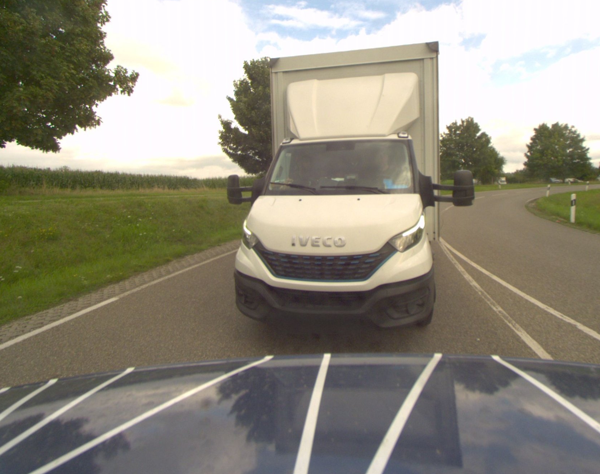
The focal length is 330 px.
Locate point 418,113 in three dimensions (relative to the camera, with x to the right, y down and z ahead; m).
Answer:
(1.71, -1.74, 4.31)

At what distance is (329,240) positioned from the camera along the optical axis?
2.87 m

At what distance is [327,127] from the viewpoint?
162 inches

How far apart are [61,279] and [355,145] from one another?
605 cm

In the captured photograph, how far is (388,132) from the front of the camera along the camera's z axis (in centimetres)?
384

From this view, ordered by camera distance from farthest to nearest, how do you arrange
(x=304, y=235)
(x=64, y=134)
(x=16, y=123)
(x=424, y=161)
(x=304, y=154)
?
(x=64, y=134)
(x=16, y=123)
(x=424, y=161)
(x=304, y=154)
(x=304, y=235)

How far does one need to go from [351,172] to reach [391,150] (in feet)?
3.03

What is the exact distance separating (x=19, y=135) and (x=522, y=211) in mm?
21846

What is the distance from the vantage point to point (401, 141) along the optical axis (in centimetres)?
397

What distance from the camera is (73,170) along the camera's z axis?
2852cm

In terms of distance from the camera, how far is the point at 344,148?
3859mm

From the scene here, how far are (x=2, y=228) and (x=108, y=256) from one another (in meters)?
1.96

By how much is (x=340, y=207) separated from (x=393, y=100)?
2.06m

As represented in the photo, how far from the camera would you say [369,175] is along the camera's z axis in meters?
4.65

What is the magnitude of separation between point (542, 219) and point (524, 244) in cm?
707

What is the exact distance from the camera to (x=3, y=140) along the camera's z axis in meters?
11.8

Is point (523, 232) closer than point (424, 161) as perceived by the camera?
No

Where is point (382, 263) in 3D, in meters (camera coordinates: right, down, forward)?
(0.71, 0.21, 2.72)

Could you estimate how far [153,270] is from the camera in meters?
6.98

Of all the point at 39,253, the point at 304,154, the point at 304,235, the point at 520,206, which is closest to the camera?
the point at 304,235

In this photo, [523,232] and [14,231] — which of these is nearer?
[14,231]

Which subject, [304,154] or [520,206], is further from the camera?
[520,206]

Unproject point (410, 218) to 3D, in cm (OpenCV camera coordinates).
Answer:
(110, -18, 310)
